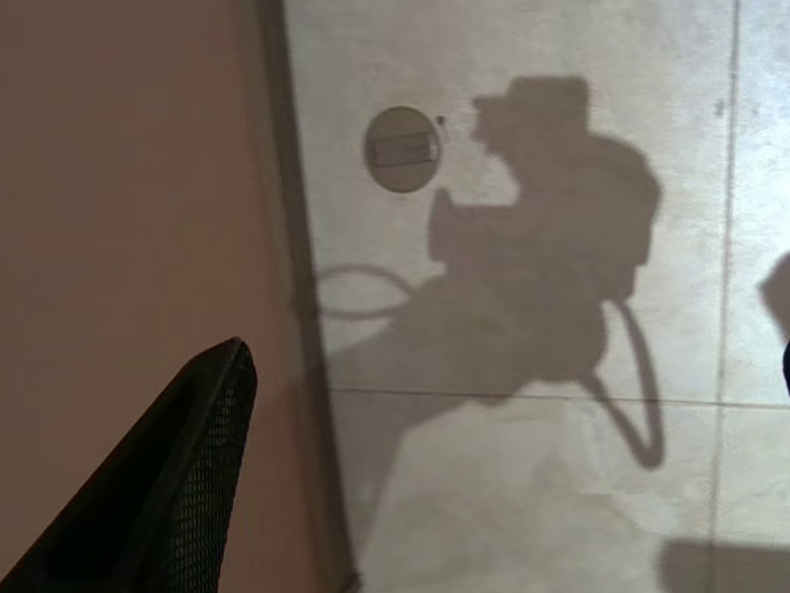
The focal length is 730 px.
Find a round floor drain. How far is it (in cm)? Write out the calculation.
Location: (402, 140)
Edges: (402, 106), (402, 191)
Apparent size = 191 - 106 = 85 px
Real size ≈ 5.8 cm
Distance = focal length * real size / apparent size = 730 * 5.8 / 85 = 49.8 cm
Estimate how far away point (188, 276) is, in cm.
43.2
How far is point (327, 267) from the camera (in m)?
0.57
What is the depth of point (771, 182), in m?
0.45
